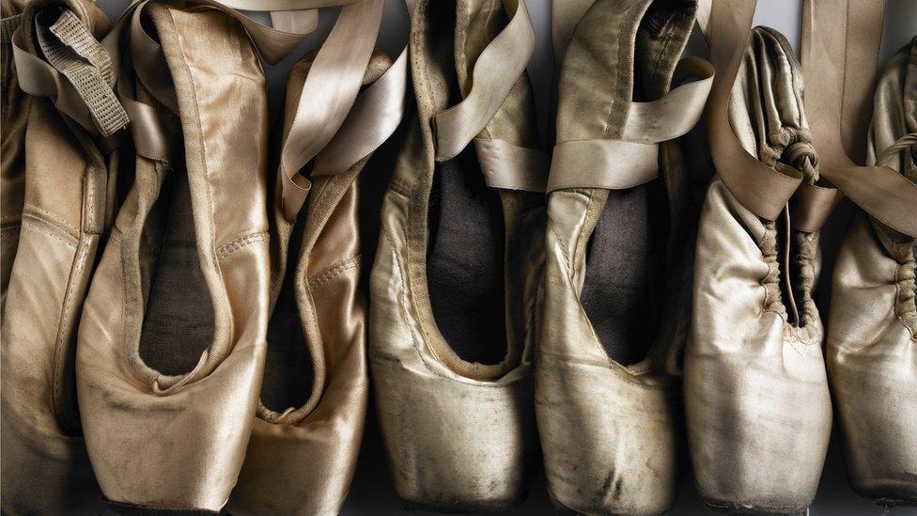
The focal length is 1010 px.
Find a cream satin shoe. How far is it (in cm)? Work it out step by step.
Position in the image: (756, 291)
Edge pixels: (753, 2), (756, 509)
Size in pixels = √((756 - 753)² + (509 - 2)²) = 507 px
True size ≈ 23.0 cm
Distance = focal length · true size / size in pixels = 1010 · 23.0 / 507 = 45.8 cm
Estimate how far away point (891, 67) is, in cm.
50.5
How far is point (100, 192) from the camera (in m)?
0.496
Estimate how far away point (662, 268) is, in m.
0.503
